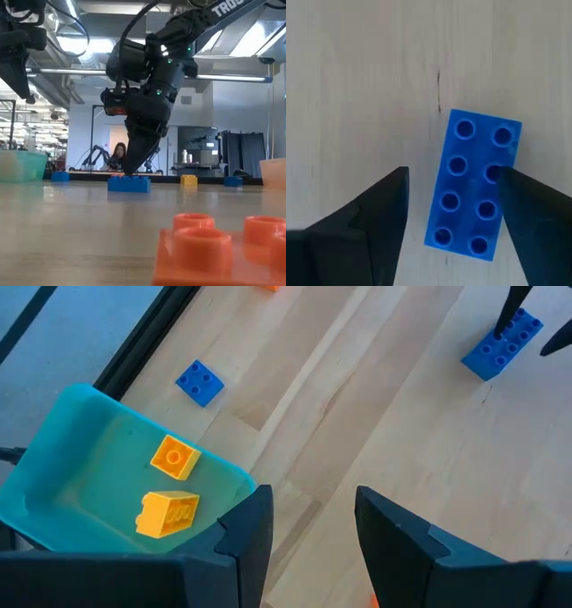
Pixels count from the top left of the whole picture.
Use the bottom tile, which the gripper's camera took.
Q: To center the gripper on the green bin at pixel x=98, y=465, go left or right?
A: Left, judging by the image.
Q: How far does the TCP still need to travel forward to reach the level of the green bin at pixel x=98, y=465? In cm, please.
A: Roughly 18.0 cm.
